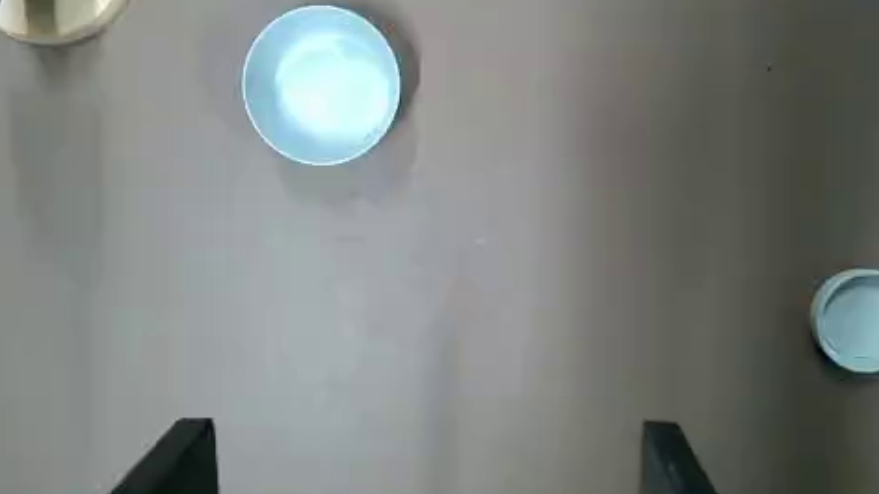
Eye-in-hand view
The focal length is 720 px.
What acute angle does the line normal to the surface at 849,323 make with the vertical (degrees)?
~2 degrees

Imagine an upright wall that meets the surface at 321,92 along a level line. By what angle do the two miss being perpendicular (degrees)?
~2 degrees

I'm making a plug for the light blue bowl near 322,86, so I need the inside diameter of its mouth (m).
~0.113 m

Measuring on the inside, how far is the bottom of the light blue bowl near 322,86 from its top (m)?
~0.022 m

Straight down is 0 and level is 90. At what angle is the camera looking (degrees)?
~9 degrees

